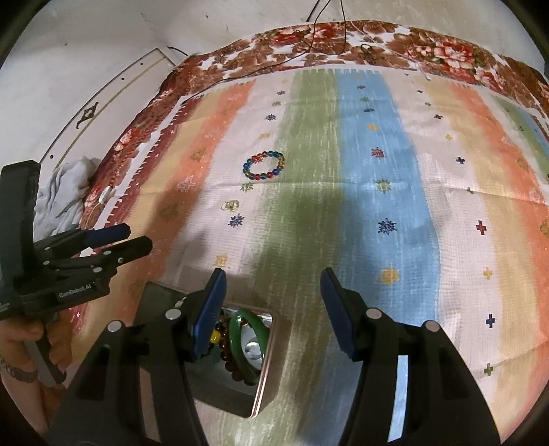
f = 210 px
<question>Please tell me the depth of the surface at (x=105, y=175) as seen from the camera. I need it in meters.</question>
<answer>~0.508 meters</answer>
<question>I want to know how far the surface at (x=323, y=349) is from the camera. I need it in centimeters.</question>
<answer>~17.2 centimeters</answer>
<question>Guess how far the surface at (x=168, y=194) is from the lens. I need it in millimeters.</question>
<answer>~353 millimeters</answer>
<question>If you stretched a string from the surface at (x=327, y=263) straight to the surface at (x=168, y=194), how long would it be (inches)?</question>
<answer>~11.8 inches</answer>
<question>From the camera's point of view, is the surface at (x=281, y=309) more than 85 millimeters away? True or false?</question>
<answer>true</answer>
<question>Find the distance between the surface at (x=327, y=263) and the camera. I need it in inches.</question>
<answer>~8.6 inches</answer>
